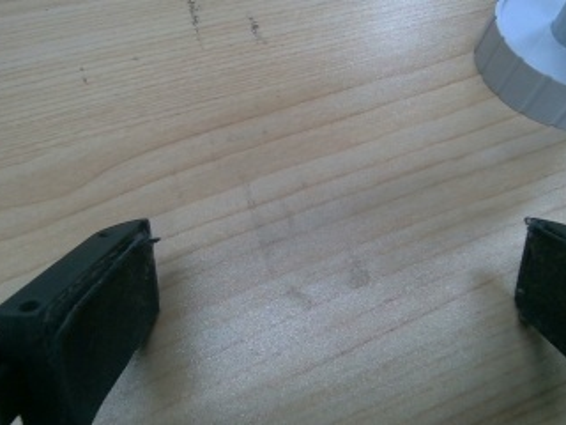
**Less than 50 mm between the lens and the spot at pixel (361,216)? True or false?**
false

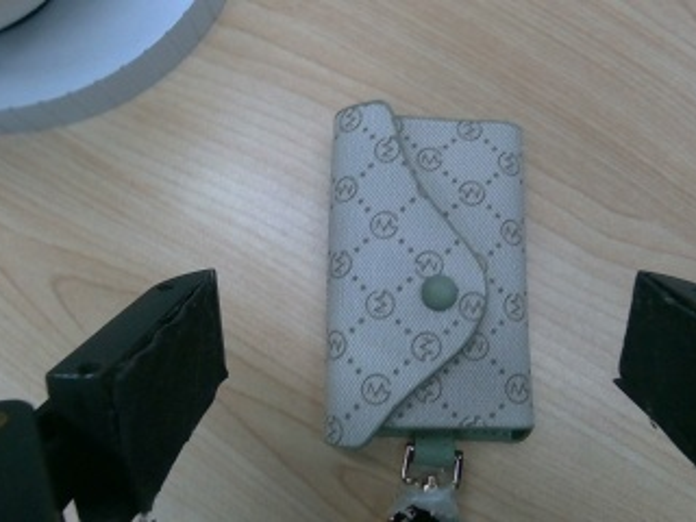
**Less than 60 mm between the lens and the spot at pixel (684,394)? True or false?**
false

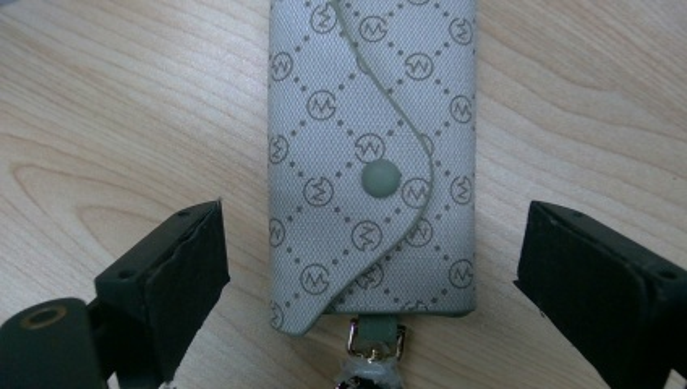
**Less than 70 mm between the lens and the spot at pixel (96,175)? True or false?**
false

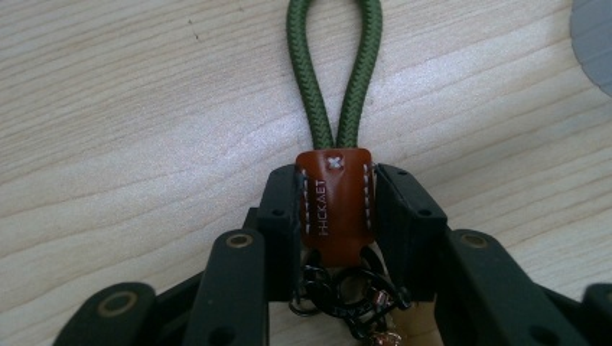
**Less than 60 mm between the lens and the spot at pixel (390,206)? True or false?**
false

